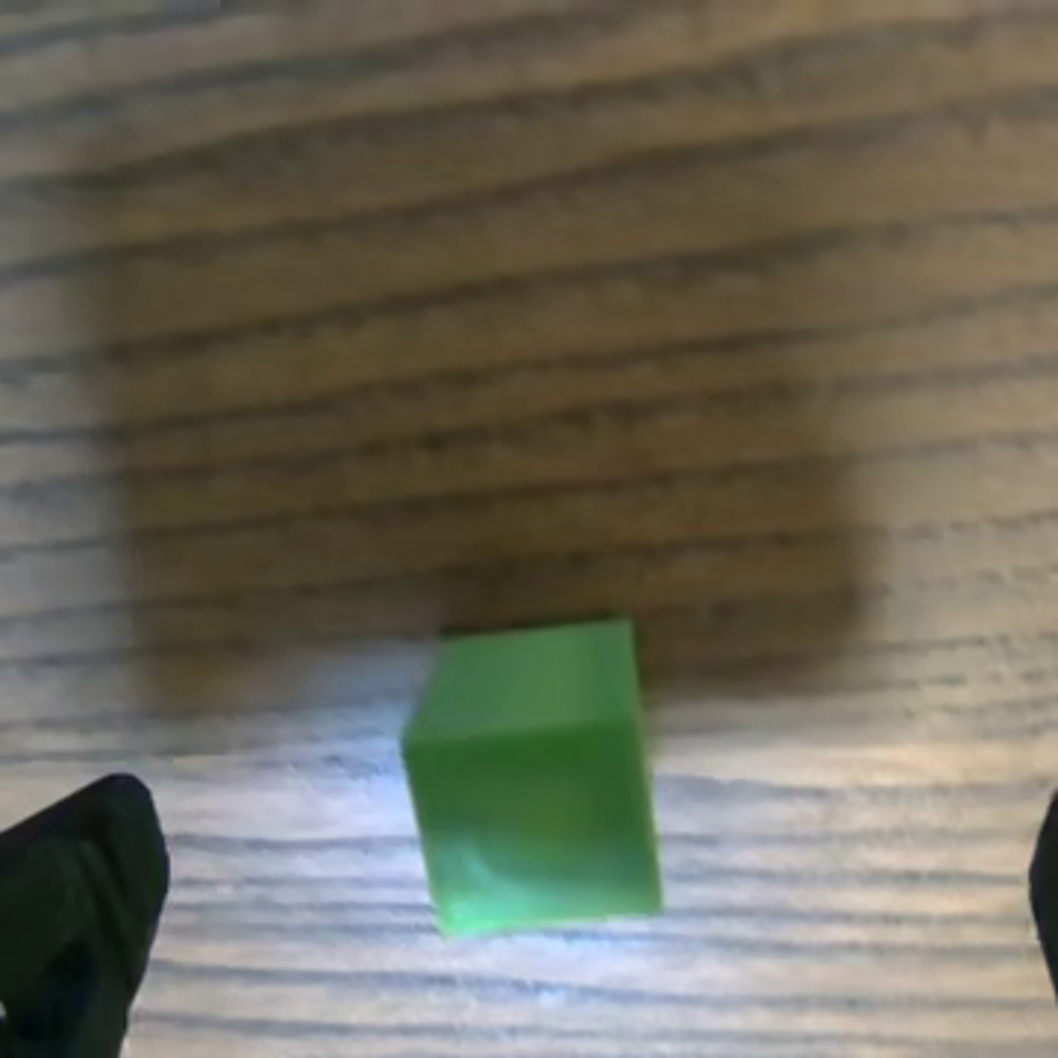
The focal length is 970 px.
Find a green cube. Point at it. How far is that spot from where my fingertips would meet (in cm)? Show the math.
Where the fingertips would meet: at (594, 835), depth ≈ 9.9 cm
Green cube: at (533, 777), depth ≈ 10.4 cm
Forward = object depth - fingertip depth = 10.4 - 9.9 = 0.5 cm
Right of the fingertips ≈ -0.7 cm
Down from the fingertips ≈ -0.5 cm
Distance = √(forward² + right² + down²) = √(0.5² + (-0.7)² + (-0.5)²) = 1.0 cm
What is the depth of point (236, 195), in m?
0.117
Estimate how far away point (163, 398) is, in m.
0.123
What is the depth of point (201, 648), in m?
0.132
